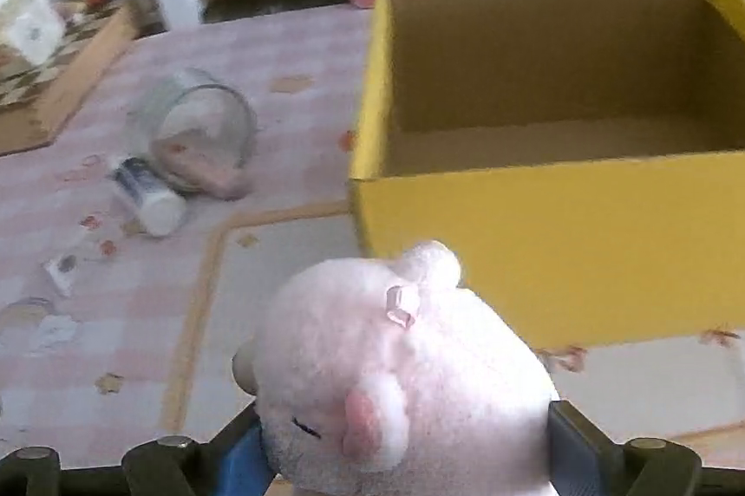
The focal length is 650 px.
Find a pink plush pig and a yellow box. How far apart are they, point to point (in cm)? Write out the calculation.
Pink plush pig: pixel (403, 403), depth ≈ 11.1 cm
Yellow box: pixel (615, 106), depth ≈ 45.8 cm
Gap in the image plane ≈ 20.9 cm
Depth gap = 45.8 - 11.1 = 34.7 cm
Distance = √(gap in the image plane² + depth gap²) = √(20.9² + 34.7²) = 40.5 cm
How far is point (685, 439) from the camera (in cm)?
27.9
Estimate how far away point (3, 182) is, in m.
0.54
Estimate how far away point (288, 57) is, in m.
0.62
